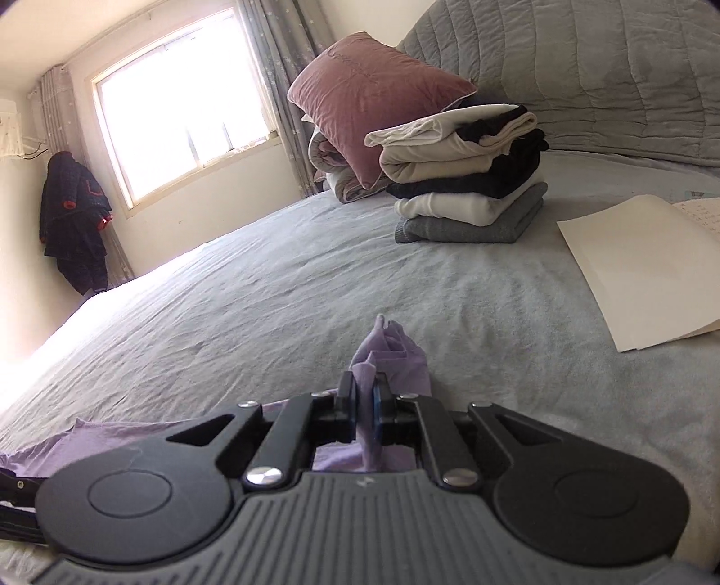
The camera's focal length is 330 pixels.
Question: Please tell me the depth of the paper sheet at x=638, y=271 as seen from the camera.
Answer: Around 201 millimeters.

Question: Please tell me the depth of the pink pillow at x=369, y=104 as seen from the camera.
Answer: Around 787 millimeters.

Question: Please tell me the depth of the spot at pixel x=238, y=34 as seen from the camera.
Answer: Around 2020 millimeters.

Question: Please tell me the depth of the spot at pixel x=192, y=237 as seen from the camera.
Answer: Around 2411 millimeters.

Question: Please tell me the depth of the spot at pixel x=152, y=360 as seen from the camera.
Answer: Around 406 millimeters.

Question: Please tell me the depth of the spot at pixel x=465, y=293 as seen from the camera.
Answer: Around 290 millimeters.

